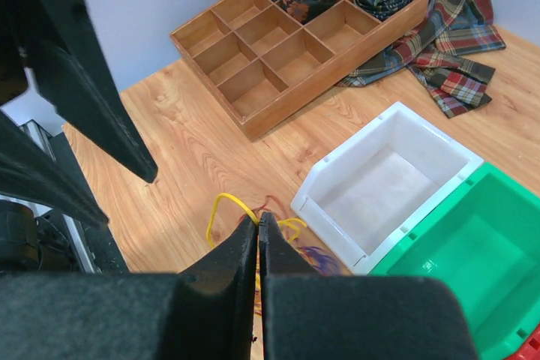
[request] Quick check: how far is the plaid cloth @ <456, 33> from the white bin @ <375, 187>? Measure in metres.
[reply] 0.323 m
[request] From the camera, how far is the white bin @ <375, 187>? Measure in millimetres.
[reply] 429 mm
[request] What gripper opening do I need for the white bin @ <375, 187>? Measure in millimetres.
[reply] 119 mm
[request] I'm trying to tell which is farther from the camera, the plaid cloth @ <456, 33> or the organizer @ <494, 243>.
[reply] the plaid cloth
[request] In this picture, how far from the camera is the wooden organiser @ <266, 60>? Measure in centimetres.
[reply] 50.5 cm
